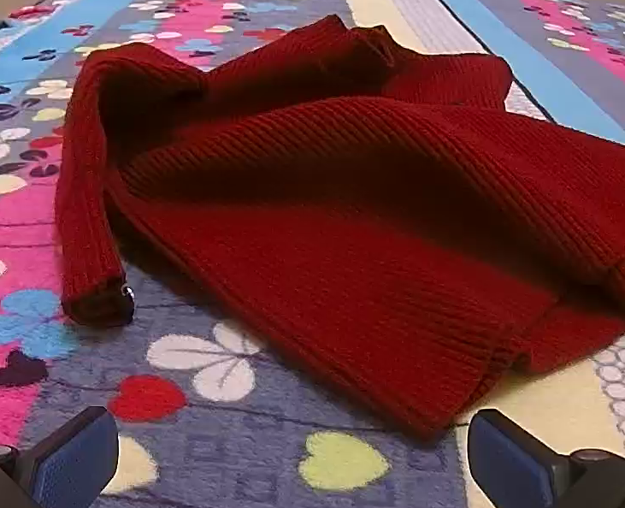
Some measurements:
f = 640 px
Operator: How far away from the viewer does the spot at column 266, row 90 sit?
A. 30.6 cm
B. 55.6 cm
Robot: B
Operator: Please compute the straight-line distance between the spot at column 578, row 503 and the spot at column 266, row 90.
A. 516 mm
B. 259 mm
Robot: A
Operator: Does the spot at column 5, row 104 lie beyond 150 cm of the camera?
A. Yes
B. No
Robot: B
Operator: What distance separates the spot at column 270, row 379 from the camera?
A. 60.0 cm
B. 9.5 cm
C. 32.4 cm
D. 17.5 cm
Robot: C
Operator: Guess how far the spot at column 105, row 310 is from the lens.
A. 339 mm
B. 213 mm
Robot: A
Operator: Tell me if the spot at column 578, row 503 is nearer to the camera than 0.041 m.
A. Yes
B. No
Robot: B
